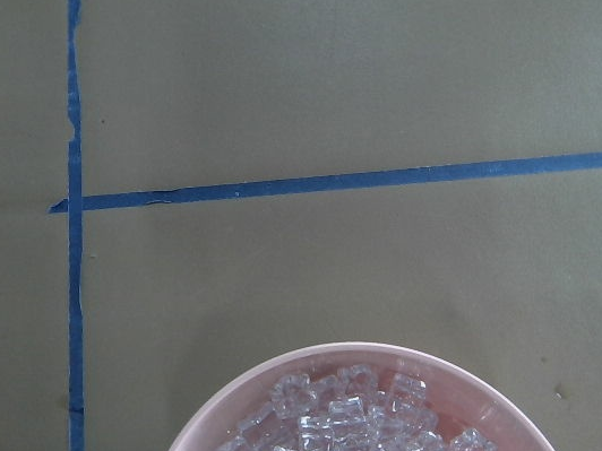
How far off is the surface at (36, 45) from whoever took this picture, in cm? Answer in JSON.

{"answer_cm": 37.9}

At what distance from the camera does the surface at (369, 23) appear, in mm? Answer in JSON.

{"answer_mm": 365}

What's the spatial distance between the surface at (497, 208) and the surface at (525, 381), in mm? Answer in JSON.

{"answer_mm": 110}

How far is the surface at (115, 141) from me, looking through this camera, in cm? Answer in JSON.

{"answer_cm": 36.5}

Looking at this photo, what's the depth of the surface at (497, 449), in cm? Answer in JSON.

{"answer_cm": 27.4}

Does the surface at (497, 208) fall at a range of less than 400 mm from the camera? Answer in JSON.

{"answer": true}

